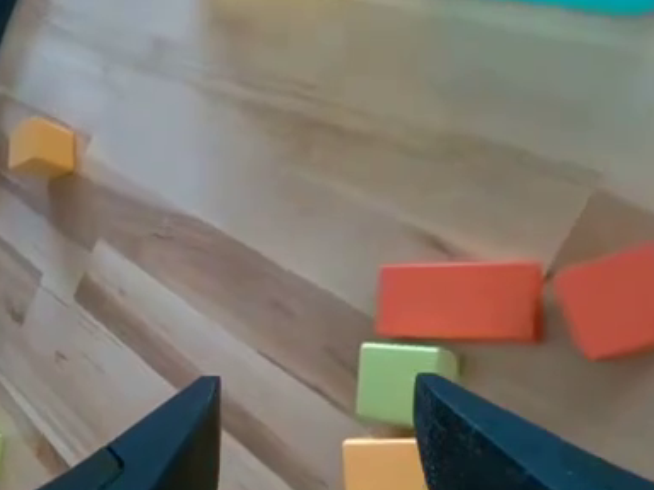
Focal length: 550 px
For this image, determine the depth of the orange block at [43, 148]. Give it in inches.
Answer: 14.6 inches
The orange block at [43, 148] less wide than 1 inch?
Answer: Nope
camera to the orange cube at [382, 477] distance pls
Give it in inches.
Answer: 8.2 inches
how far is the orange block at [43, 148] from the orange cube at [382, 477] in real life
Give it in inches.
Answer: 12.0 inches
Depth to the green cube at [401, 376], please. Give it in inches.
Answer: 8.2 inches
